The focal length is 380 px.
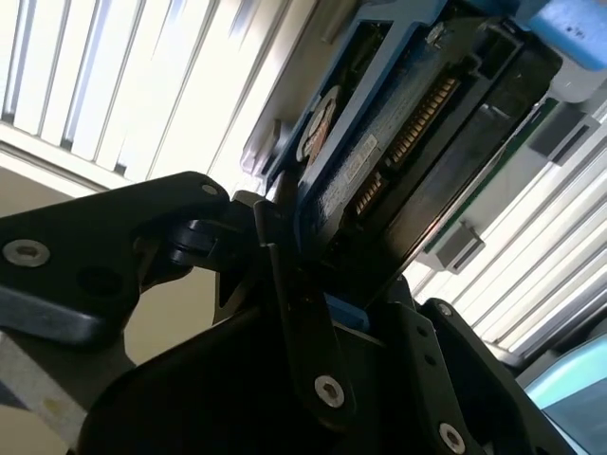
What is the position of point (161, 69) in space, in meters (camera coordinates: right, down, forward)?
(-0.095, -0.106, 0.254)

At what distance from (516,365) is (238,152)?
372mm

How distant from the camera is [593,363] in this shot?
0.350 meters

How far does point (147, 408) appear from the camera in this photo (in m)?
0.058

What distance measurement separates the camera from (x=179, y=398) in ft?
0.203

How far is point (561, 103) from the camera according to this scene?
261 mm

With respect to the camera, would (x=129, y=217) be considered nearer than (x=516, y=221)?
Yes

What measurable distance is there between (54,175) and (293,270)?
27.8 cm

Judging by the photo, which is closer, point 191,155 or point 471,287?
point 191,155

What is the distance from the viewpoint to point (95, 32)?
0.794 ft

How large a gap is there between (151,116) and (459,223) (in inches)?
9.92

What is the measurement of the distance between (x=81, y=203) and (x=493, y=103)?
0.097 metres

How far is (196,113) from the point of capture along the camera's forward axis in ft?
0.882

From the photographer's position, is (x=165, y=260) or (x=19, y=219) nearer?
(x=19, y=219)

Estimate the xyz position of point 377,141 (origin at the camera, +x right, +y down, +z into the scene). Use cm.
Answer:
(2.2, -2.5, 11.0)

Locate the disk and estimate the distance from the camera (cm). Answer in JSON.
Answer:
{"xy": [379, 160], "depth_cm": 10.4}

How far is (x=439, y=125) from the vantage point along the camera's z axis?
0.095m

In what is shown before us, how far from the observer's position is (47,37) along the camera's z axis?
0.244 meters
